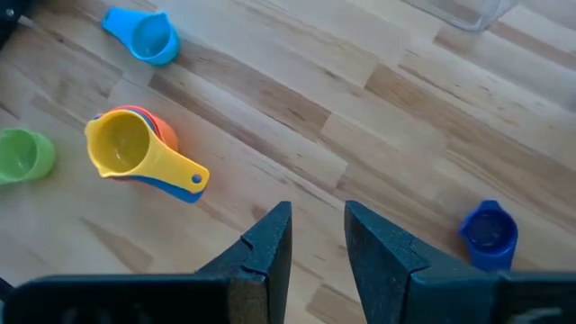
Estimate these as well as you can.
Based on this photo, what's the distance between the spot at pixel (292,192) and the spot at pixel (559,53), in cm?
35.2
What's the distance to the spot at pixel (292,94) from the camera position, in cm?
36.5
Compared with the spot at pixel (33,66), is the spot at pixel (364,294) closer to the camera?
Yep
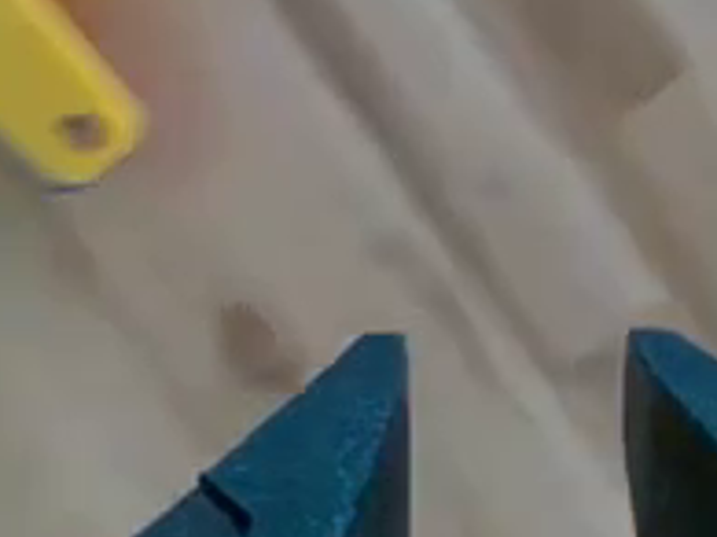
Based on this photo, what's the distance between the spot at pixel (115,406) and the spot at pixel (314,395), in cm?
29.0
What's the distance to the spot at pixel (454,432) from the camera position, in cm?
35.5
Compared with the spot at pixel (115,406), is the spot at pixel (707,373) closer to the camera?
Yep
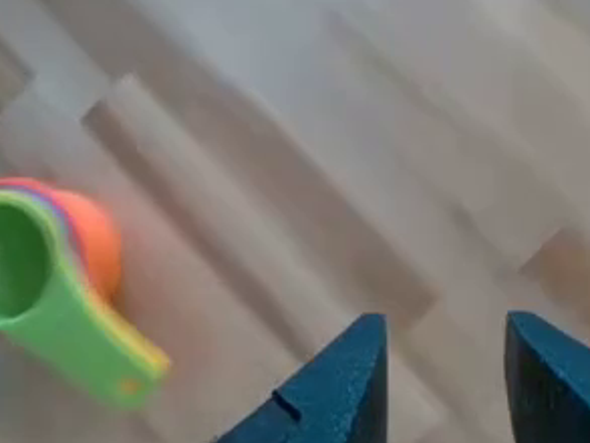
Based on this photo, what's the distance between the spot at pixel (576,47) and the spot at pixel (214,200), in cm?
23.0
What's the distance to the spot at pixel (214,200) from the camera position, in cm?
40.1
